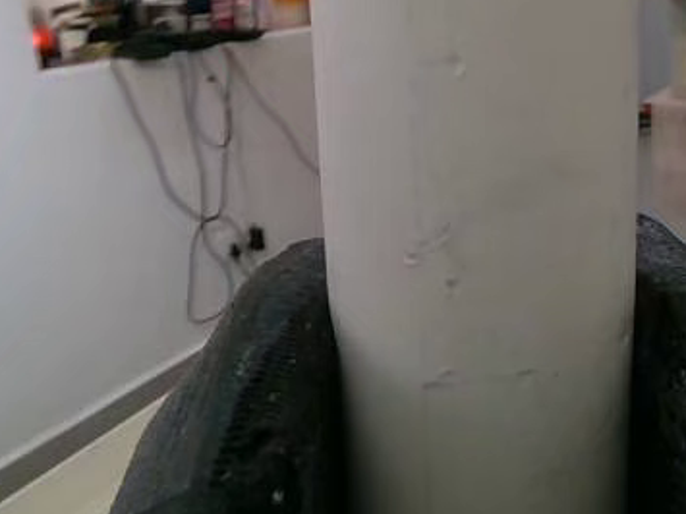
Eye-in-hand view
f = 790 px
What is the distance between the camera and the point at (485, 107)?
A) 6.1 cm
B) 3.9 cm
A)
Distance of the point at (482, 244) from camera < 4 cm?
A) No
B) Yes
A)
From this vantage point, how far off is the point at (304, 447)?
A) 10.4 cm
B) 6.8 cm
B)
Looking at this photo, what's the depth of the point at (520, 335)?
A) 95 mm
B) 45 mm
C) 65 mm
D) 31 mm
C)
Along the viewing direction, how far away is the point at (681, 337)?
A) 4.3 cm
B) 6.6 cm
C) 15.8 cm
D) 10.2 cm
B)
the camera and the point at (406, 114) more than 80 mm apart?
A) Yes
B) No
B)
